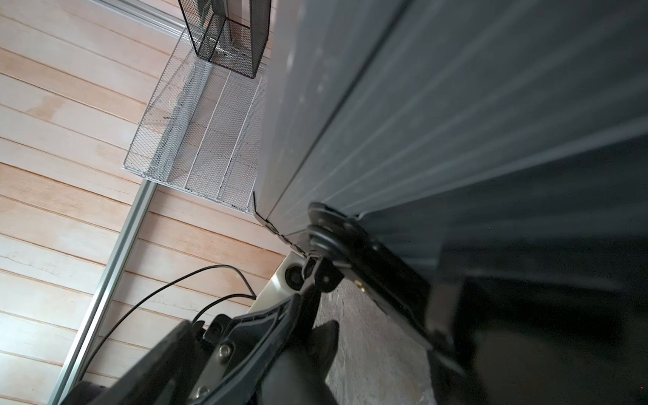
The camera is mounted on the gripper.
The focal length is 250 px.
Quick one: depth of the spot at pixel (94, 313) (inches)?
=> 21.3
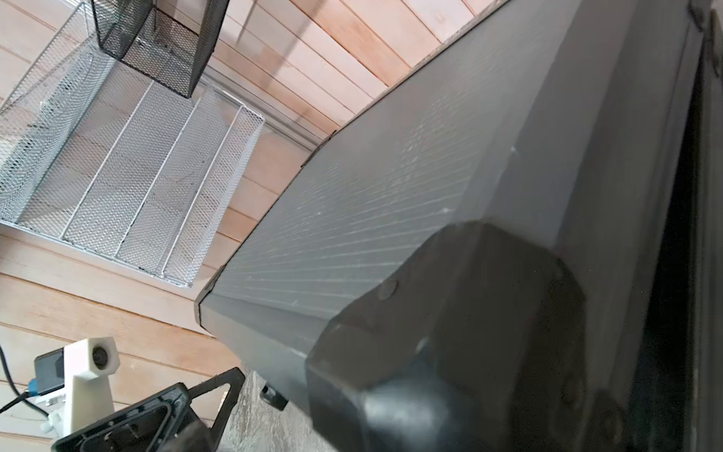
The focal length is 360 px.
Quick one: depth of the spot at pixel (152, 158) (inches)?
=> 25.7
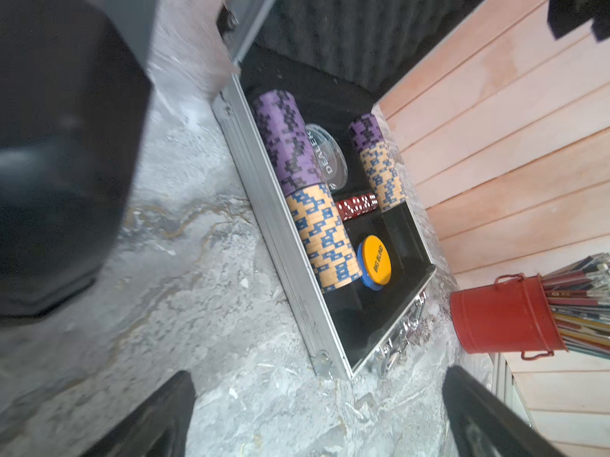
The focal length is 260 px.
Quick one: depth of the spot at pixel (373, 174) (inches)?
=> 10.8
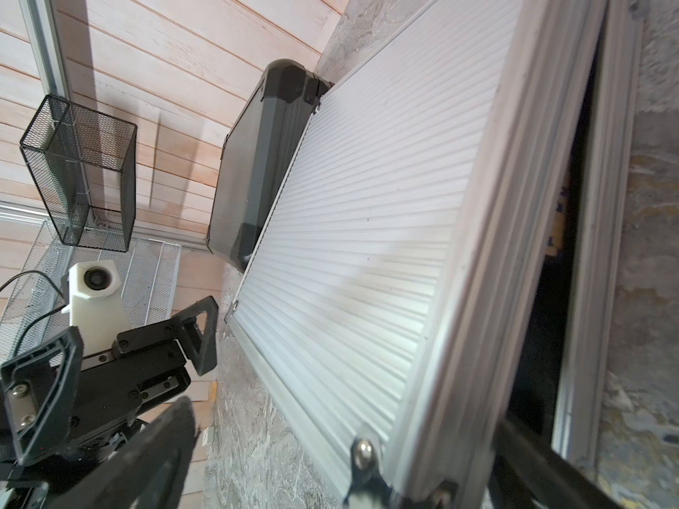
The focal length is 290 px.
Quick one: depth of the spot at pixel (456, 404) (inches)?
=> 2.9
